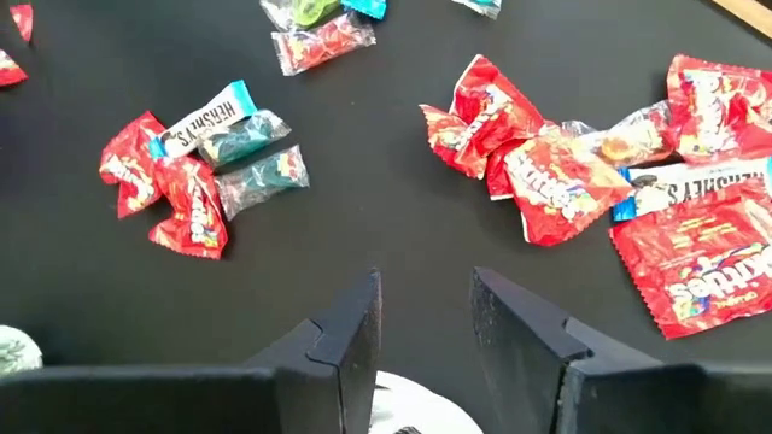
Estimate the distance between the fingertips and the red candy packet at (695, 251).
approximately 8.0 inches
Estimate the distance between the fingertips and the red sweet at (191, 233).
approximately 10.0 inches
